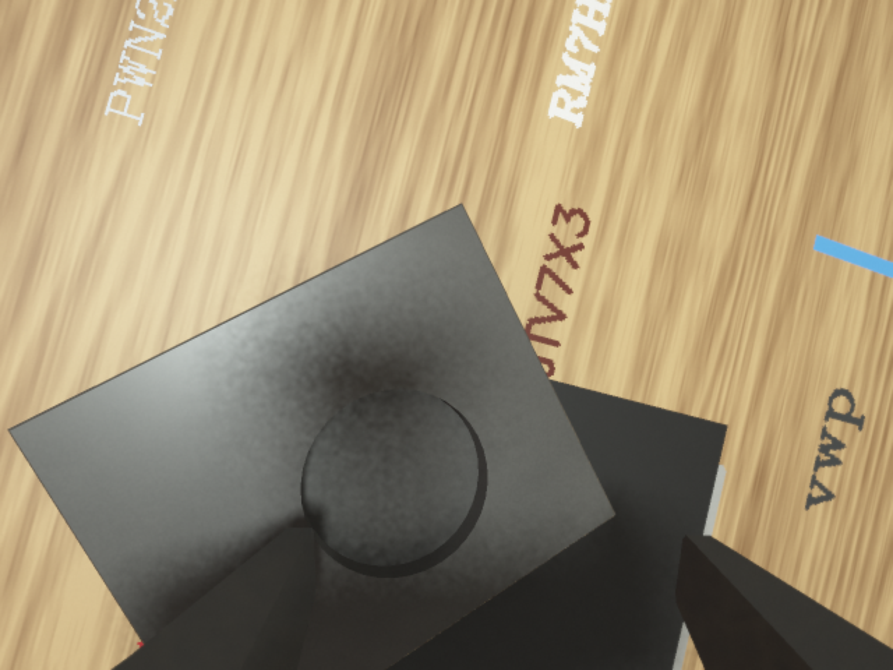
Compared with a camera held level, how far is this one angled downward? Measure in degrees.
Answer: 75
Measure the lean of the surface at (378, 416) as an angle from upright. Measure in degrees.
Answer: 90
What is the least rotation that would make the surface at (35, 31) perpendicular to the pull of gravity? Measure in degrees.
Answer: 0
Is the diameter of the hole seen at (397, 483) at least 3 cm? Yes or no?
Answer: yes
